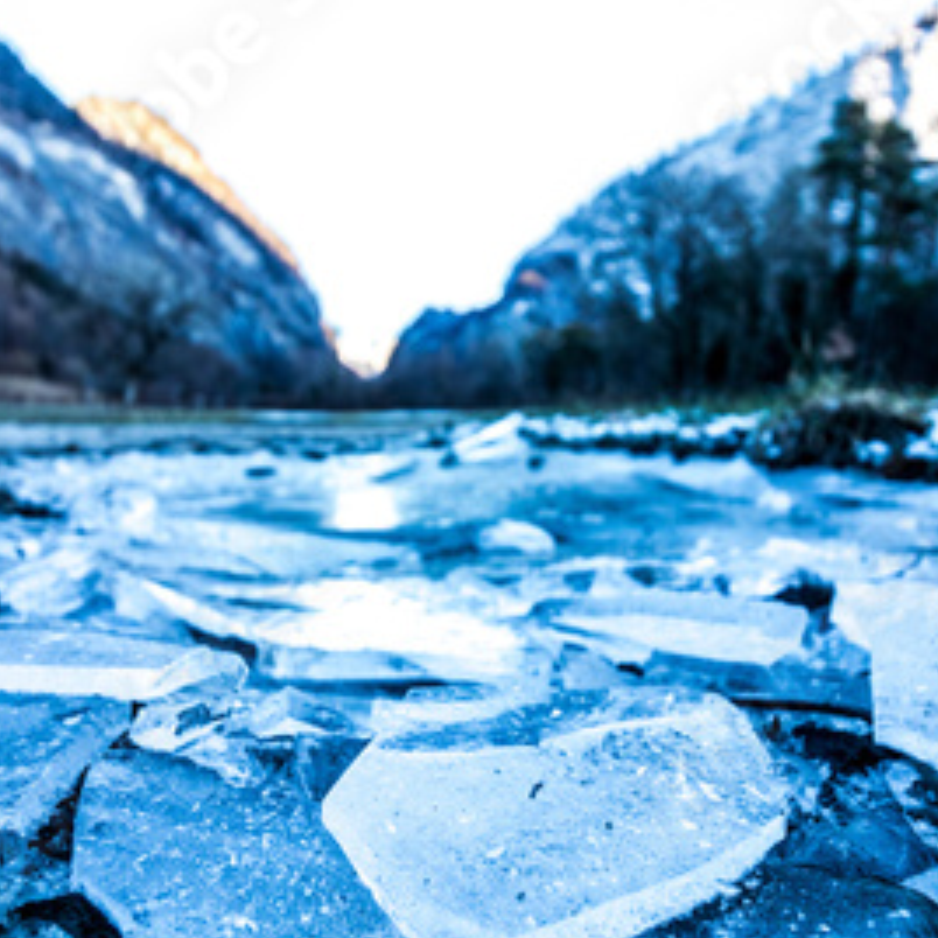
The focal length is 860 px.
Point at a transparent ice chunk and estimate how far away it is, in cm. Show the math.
Position in the image: (558, 831)
Endpoints: (355, 866), (789, 789)
Apparent size = sqrt((789 - 355)^2 + (866 - 789)^2) = 441 px
Actual size: about 20.0 cm
Depth = focal length * actual size / apparent size = 860 * 20.0 / 441 = 39.0 cm
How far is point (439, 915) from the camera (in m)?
0.346
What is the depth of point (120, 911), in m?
0.361
